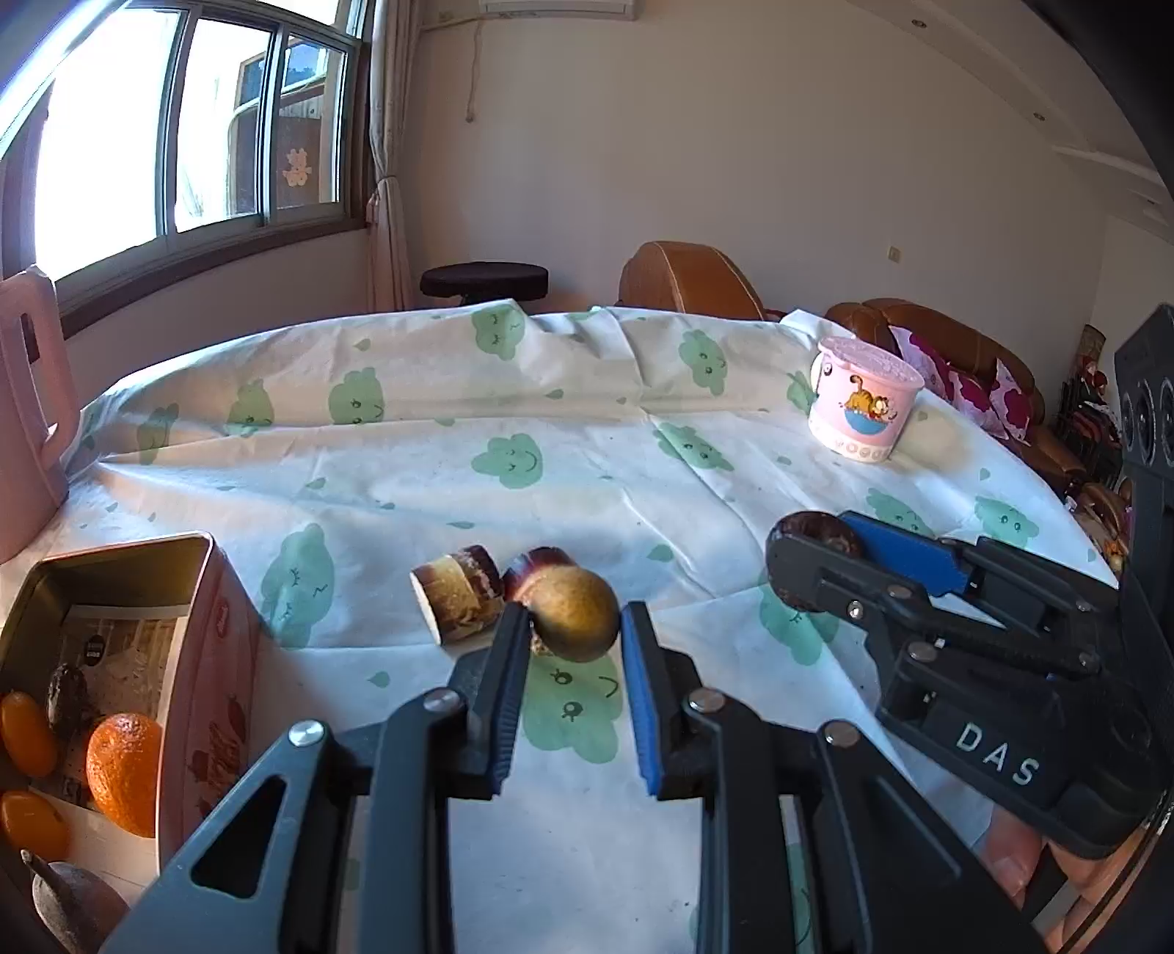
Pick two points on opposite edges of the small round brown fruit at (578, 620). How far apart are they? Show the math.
Actual span ≈ 2.8 cm
Edges: (551, 566), (598, 658)
Apparent span = sqrt((598 - 551)^2 + (658 - 566)^2) = 103 px
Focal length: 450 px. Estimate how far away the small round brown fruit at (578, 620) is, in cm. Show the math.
Distance = focal length * actual span / apparent span = 450 * 2.8 / 103 = 12.2 cm
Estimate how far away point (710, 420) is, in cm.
34.5
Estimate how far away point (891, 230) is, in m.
1.76
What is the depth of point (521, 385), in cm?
32.2
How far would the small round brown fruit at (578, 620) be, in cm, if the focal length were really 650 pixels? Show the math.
Distance = focal length * actual span / apparent span = 650 * 2.8 / 103 = 17.7 cm
